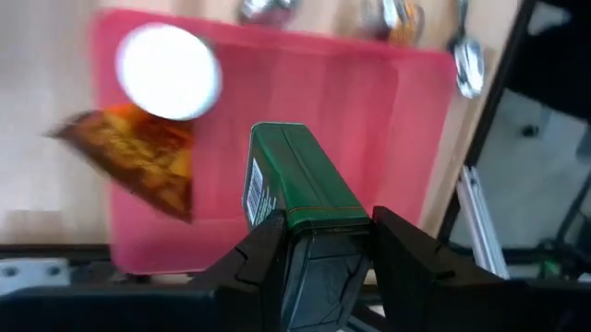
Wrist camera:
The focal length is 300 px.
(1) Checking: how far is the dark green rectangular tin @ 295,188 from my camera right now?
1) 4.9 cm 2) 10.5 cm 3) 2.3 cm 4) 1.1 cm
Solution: 2)
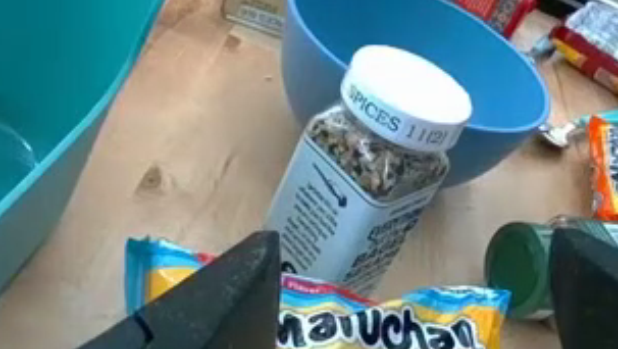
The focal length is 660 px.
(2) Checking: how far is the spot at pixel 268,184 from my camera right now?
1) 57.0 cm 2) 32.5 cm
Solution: 2)
